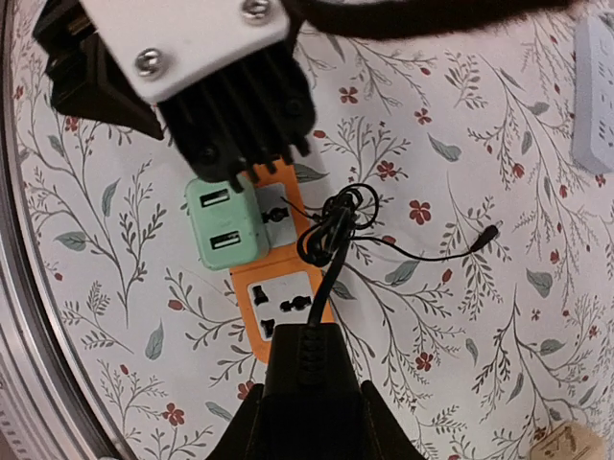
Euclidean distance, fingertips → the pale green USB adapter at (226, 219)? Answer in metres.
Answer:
0.076 m
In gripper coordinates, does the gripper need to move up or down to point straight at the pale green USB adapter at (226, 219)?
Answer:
up
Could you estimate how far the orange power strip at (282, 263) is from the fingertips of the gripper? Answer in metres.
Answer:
0.090 m
